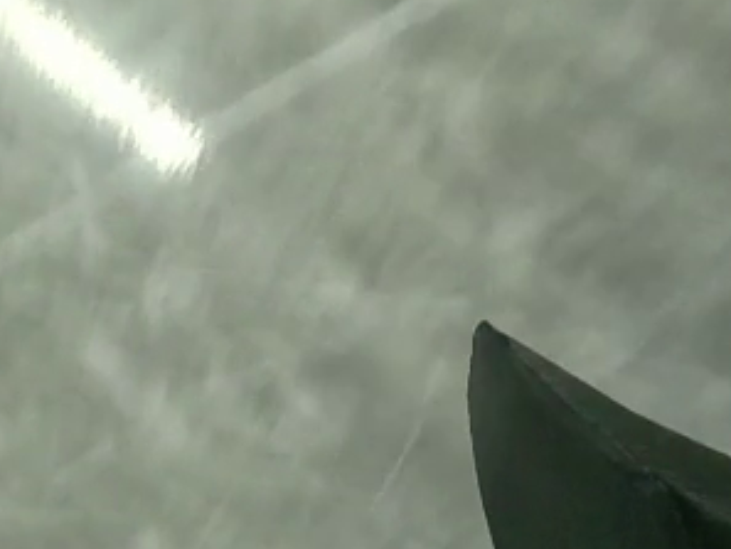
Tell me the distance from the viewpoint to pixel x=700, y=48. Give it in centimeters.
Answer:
Close to 26.4 cm.
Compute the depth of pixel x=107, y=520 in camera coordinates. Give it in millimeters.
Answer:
329 mm or so.
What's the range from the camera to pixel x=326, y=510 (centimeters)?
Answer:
It's about 31.5 cm away.
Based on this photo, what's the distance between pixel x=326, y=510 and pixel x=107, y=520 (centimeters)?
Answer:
It's about 7.8 cm.
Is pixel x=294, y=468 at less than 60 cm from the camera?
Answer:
Yes
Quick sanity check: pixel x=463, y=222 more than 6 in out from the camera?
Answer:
Yes
